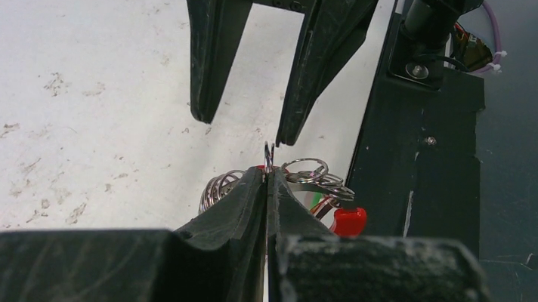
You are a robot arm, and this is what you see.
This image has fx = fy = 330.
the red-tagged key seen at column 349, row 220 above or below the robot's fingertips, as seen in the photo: below
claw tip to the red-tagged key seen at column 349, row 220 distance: 5.9cm
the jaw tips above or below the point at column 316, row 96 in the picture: below
